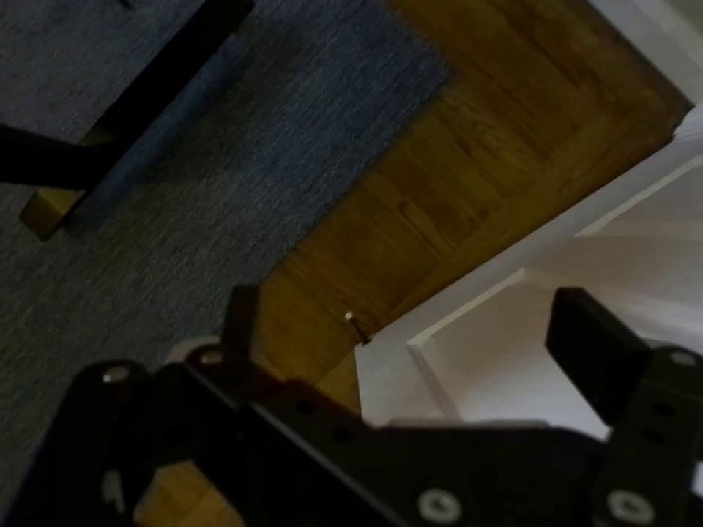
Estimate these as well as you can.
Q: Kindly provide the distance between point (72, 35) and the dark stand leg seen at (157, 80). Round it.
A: 0.3 m
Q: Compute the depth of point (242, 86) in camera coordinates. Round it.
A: 1.2 m
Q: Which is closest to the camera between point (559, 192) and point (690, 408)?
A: point (690, 408)
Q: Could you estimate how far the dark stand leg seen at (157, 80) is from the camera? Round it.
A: 1.1 m
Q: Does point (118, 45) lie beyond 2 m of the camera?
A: no
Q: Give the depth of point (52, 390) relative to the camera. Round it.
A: 1.3 m
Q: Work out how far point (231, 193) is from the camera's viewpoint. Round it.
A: 1.3 m
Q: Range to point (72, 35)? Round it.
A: 1.2 m
